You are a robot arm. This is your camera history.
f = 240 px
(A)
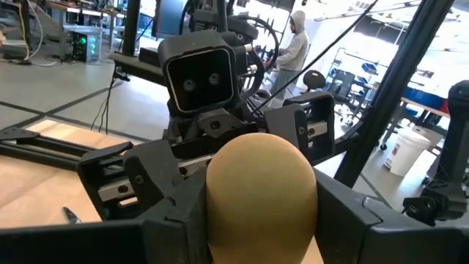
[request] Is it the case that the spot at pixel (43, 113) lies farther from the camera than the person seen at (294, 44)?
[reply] Nope.
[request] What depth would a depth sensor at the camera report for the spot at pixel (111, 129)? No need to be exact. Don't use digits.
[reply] Eight feet.
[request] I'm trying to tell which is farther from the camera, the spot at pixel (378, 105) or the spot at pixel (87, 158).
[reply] The spot at pixel (378, 105).
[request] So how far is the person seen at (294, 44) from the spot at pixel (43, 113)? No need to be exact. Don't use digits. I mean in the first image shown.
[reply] Ten feet.
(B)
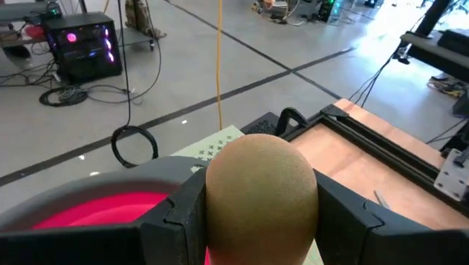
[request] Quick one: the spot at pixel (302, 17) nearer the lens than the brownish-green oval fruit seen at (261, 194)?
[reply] Nope.
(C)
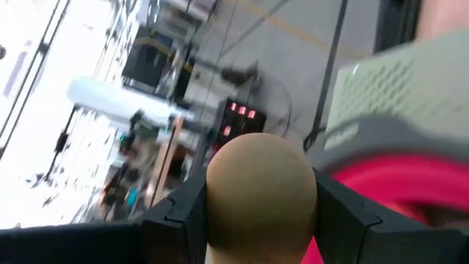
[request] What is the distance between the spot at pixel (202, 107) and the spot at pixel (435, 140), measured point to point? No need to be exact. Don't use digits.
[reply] Eleven feet.
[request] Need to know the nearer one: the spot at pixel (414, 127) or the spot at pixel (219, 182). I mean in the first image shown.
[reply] The spot at pixel (219, 182).
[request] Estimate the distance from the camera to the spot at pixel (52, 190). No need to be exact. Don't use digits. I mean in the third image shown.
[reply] Ten feet.
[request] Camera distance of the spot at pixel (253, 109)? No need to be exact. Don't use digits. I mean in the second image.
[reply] Seven feet.
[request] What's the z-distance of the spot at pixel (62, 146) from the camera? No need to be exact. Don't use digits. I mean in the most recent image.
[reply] Ten feet.
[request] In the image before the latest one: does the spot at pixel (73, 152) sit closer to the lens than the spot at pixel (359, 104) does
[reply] Yep.
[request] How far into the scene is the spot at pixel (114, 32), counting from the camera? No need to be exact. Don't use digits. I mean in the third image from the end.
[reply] Sixteen feet.
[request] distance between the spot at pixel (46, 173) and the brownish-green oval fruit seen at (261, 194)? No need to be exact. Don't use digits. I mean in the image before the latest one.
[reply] Six feet.
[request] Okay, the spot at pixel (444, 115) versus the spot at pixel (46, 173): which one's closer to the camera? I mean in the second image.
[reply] The spot at pixel (46, 173).
